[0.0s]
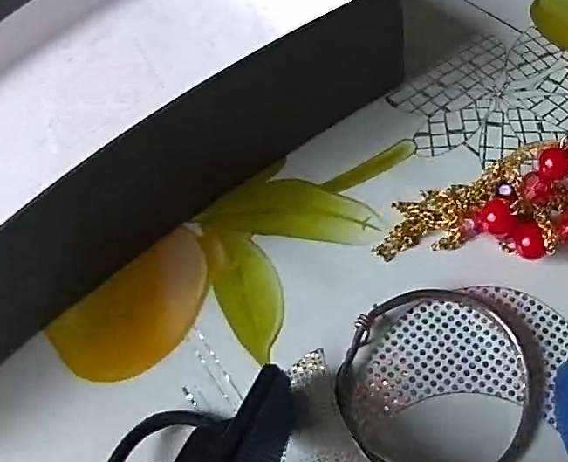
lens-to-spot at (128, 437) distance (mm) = 125
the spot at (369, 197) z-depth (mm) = 155
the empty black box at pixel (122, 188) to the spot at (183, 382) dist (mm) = 53
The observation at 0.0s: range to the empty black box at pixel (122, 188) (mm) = 142
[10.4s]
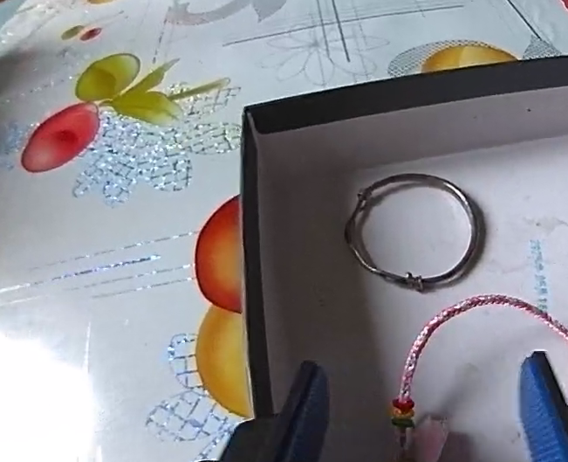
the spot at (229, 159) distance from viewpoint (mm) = 237
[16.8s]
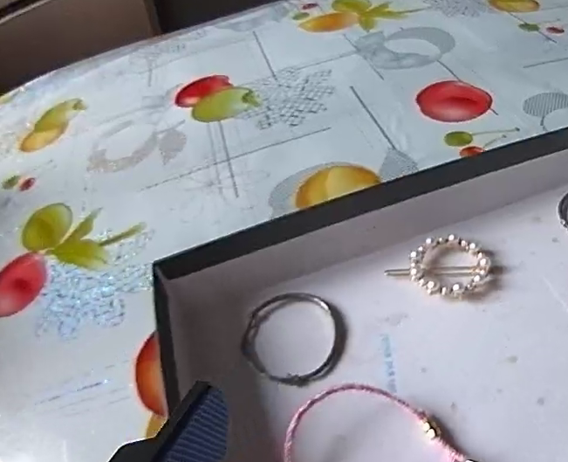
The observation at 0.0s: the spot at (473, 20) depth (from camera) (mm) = 192
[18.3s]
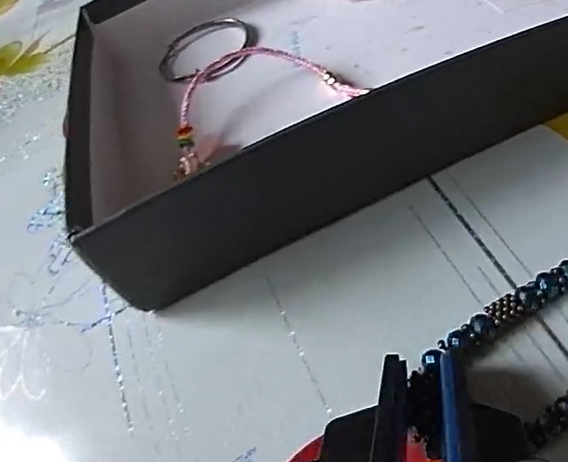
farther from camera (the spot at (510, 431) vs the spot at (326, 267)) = spot at (326, 267)
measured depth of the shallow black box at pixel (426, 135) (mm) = 149
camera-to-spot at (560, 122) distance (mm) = 162
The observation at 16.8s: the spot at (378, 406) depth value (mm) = 211
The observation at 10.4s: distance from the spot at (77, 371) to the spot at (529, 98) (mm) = 199
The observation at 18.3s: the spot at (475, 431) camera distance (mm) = 85
